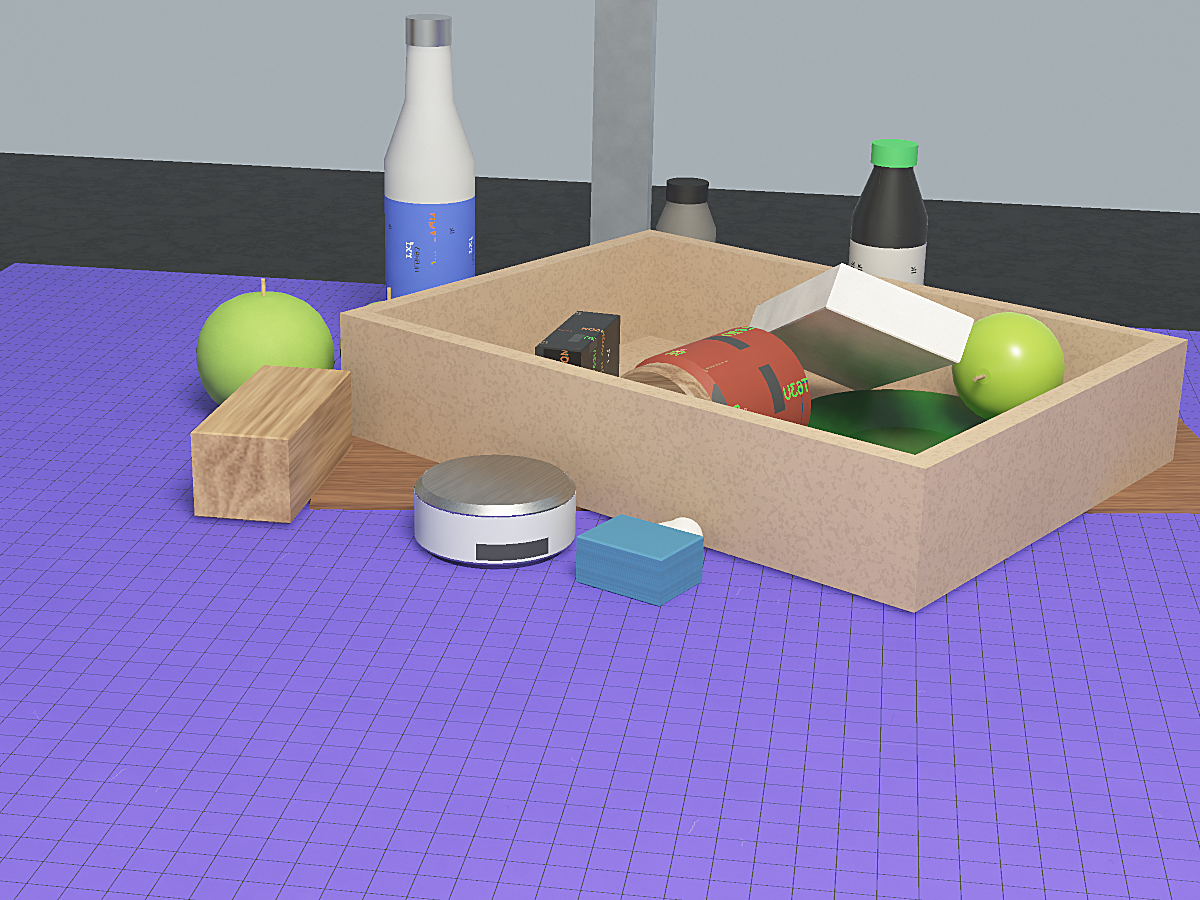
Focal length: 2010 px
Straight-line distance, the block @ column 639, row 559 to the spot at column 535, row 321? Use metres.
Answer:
approx 0.362 m
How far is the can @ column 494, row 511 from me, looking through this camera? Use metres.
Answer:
It's about 1.020 m away.
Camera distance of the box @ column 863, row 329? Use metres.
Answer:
1.117 m, roughly.
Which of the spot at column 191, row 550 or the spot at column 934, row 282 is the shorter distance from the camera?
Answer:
Going with the spot at column 191, row 550.
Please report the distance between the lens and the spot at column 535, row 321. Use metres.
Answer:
1.320 m, roughly.
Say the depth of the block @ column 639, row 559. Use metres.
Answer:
The camera is 0.990 m from the block @ column 639, row 559.
